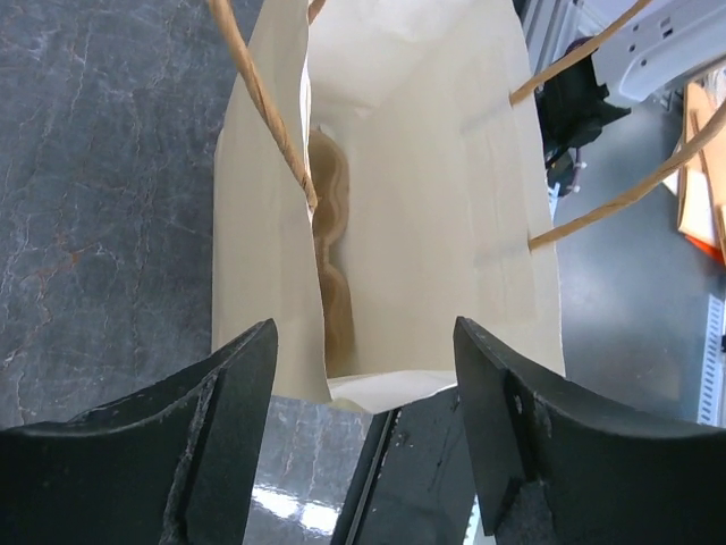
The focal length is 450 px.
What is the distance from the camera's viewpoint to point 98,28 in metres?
0.390

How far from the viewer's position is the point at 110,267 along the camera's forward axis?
1.191 feet

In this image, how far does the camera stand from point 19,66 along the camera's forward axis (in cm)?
36.1

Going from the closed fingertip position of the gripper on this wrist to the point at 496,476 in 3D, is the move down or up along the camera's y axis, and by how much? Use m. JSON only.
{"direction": "down", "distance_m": 0.027}

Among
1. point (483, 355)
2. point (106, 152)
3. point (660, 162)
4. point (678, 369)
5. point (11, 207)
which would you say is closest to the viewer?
point (483, 355)

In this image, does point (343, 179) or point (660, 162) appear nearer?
point (343, 179)

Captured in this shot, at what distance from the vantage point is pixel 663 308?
0.649 meters

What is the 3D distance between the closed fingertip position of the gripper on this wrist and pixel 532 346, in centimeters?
10.5

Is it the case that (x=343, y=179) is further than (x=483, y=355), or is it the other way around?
(x=343, y=179)

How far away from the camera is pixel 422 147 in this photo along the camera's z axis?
31.3 centimetres

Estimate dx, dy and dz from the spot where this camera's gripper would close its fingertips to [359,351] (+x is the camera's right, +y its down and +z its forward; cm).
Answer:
(-0.7, 4.5, 21.5)

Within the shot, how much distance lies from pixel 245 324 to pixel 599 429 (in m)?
0.214

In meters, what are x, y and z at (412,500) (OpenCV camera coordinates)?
(0.042, 0.223, 0.436)

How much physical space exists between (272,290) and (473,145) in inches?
6.02

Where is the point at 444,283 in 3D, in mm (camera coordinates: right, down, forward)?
(48, 6, 285)

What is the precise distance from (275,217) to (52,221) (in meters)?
0.257

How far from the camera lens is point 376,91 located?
1.147ft

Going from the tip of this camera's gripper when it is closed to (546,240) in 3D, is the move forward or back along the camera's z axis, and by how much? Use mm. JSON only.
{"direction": "forward", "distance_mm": 67}

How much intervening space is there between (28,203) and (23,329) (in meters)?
0.099

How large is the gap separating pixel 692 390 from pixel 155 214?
744 millimetres

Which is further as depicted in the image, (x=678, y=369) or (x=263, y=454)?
(x=678, y=369)

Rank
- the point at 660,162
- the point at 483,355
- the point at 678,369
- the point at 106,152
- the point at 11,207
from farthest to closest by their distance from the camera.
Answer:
the point at 660,162 > the point at 678,369 > the point at 106,152 > the point at 11,207 > the point at 483,355

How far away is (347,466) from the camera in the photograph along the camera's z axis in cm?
41.7

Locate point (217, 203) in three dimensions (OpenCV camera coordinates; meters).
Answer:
(-0.128, -0.059, 0.374)

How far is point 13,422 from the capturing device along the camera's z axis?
1.050 feet

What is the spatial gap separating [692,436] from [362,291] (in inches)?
12.85

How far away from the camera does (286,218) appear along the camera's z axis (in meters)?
0.191
